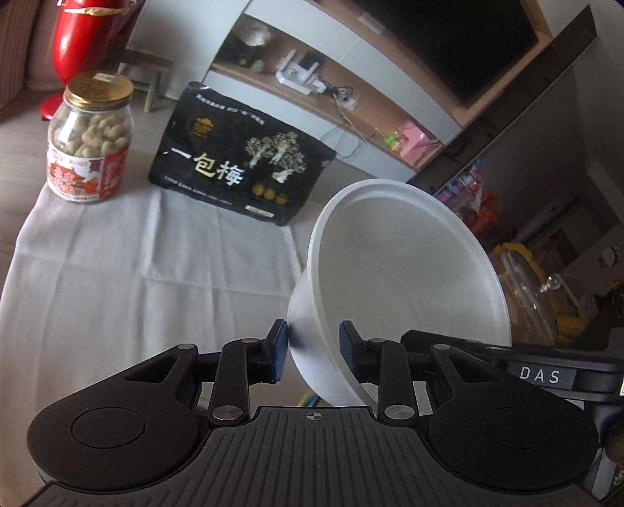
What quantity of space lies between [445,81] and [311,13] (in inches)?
42.97

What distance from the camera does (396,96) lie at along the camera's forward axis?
5.152ft

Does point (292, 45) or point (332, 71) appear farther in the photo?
point (332, 71)

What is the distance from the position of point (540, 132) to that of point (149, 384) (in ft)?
11.182

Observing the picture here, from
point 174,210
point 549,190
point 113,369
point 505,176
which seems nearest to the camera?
point 113,369

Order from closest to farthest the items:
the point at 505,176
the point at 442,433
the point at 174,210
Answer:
the point at 442,433
the point at 174,210
the point at 505,176

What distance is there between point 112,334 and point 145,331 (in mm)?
37

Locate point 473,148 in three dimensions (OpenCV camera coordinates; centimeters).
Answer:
(143.7, -96.8, 218.8)

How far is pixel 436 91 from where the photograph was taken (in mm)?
1676

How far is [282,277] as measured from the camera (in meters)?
0.433

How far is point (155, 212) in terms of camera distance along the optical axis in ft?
1.163

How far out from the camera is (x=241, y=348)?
9.4 cm

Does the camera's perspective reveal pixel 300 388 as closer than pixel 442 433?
No

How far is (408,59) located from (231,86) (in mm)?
1096

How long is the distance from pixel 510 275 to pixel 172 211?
541 mm

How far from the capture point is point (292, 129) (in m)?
0.372

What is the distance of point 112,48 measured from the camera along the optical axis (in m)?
0.828

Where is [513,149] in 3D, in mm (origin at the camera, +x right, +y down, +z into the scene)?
(2035, -1085, 2286)

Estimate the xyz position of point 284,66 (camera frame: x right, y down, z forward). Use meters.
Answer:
(-0.171, -1.166, 1.508)

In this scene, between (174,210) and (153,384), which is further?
(174,210)

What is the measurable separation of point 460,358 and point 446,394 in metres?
0.016

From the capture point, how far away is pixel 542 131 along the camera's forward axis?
208.5 cm

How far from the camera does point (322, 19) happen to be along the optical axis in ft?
3.529
